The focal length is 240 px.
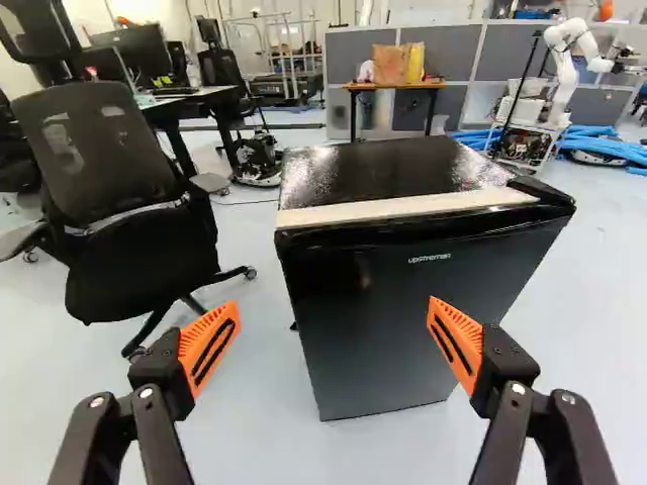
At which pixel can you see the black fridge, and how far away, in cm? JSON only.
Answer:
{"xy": [374, 323], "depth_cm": 48.3}

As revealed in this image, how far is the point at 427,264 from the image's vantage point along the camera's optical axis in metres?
0.394

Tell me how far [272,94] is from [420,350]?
6.583m

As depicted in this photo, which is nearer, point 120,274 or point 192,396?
point 192,396

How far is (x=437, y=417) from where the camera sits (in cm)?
84.0

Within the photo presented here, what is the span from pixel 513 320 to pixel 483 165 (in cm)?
95.6

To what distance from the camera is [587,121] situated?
265.7 centimetres

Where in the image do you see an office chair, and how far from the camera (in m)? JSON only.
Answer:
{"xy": [99, 152], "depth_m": 0.806}

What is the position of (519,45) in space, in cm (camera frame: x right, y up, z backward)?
(185.7, 206.4, -232.8)

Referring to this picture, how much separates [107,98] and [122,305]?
0.700 m

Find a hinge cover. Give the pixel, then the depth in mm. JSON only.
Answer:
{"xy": [541, 193], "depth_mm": 381}

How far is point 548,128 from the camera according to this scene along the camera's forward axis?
2.099 m

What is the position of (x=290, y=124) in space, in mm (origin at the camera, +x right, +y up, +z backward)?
(-796, 2386, -4505)

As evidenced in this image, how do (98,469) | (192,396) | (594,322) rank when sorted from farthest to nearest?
(594,322), (192,396), (98,469)

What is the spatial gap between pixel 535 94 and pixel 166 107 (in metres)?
3.085

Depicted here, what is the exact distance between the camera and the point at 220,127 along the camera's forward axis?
221.8cm

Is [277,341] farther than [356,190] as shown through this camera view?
Yes

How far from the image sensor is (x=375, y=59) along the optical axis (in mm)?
2214

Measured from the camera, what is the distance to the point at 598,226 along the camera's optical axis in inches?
64.46

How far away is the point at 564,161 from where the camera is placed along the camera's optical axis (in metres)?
2.554
